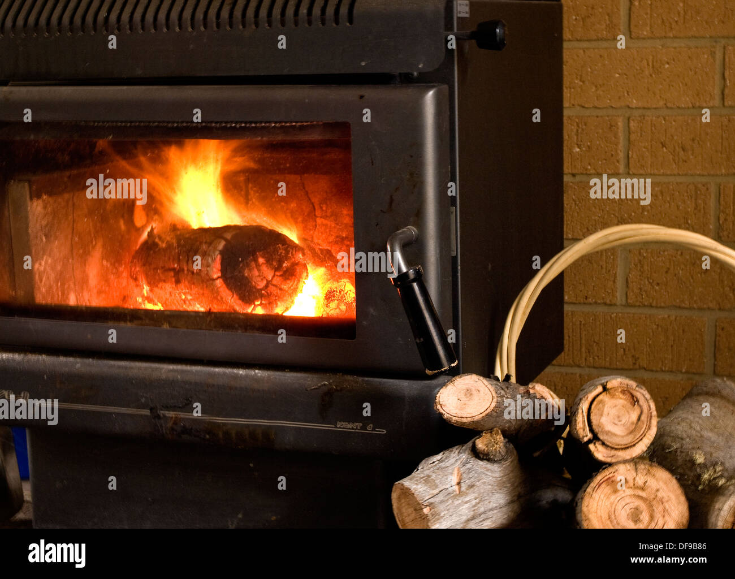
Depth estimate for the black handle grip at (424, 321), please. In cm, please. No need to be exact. About 148 cm
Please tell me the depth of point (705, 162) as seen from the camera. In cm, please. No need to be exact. About 192 cm
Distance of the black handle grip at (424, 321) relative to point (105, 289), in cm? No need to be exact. About 43 cm
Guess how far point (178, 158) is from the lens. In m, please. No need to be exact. About 1.65 m
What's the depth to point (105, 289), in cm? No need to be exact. About 170 cm
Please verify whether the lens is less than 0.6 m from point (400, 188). No
